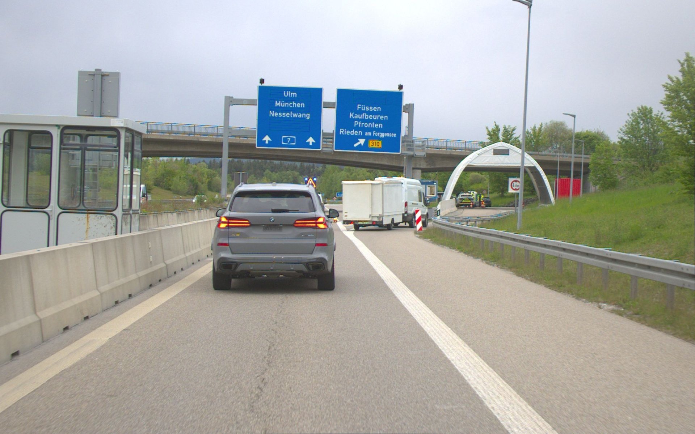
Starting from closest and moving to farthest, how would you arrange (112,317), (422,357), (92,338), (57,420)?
(57,420) → (422,357) → (92,338) → (112,317)

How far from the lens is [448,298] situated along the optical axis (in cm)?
1882

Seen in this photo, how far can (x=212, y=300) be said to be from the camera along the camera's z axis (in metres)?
18.2

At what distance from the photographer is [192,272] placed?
24.7 metres

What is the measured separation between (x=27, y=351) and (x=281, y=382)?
2.78 metres

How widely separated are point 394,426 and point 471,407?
98 cm

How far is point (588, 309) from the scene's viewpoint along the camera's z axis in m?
17.3

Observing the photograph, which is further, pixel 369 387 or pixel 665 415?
pixel 369 387

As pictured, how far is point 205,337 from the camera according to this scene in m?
13.3

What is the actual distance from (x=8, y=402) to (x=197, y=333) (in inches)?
189

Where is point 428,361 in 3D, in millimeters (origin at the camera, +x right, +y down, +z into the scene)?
(783, 1390, 11668)

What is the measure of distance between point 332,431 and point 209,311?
27.5 ft

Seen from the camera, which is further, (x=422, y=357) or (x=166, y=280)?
(x=166, y=280)

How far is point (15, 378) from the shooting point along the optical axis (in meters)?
10.4

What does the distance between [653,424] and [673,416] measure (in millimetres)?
427

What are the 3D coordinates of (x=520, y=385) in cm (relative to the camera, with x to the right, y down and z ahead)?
(143, 140, 1015)

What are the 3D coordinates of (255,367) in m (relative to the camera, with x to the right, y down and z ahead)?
(-0.80, 1.38, 11.09)

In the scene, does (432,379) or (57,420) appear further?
(432,379)

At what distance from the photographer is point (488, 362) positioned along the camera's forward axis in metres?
11.6

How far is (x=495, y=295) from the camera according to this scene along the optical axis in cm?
1979

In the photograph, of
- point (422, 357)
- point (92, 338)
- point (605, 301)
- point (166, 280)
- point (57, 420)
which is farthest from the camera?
point (166, 280)

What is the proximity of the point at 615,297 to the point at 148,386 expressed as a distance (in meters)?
10.6

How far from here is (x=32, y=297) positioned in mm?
12096
